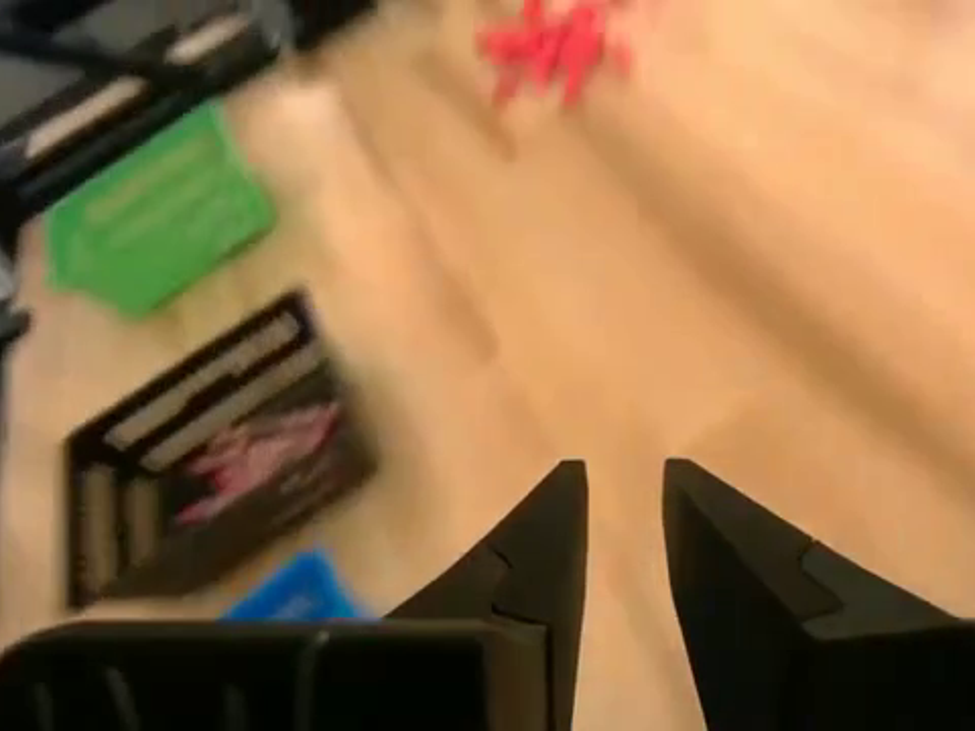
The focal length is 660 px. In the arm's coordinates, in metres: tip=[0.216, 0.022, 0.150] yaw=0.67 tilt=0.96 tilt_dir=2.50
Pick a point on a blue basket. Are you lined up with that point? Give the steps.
Blue basket: at (299, 595)
Where the gripper would land if lowered vertically: (754, 644)
Error right in the picture ≈ -0.167 m
Error up in the picture ≈ 0.018 m
Picture right, in the arm's axes = (cos(yaw), sin(yaw)) = (cos(0.67), sin(0.67)) = (0.784, 0.621)
Picture up, in the arm's axes = (-sin(yaw), cos(yaw)) = (-0.621, 0.784)
Move = error right · picture right + error up · picture up = -0.167 · (0.784, 0.621) + 0.018 · (-0.621, 0.784) = (-0.142, -0.090) m
New position = tip + move = (0.216, 0.022) + (-0.142, -0.090) = (0.074, -0.068) m
Length of the move = √((-0.142)² + (-0.090)²) = 0.168 m
Lined up (within 0.02 m)? 0.168 ≥ 0.02, so no
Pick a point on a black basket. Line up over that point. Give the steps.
Black basket: at (228, 449)
Where the gripper would land if lowered vertically: (754, 644)
Error right in the picture ≈ -0.279 m
Error up in the picture ≈ 0.118 m
Picture right, in the arm's axes = (cos(yaw), sin(yaw)) = (cos(0.67), sin(0.67)) = (0.784, 0.621)
Picture up, in the arm's axes = (-sin(yaw), cos(yaw)) = (-0.621, 0.784)
Move = error right · picture right + error up · picture up = -0.279 · (0.784, 0.621) + 0.118 · (-0.621, 0.784) = (-0.292, -0.081) m
New position = tip + move = (0.216, 0.022) + (-0.292, -0.081) = (-0.076, -0.059) m
Length of the move = √((-0.292)² + (-0.081)²) = 0.303 m
Lined up to begin with (within 0.02 m)? 0.303 ≥ 0.02, so no
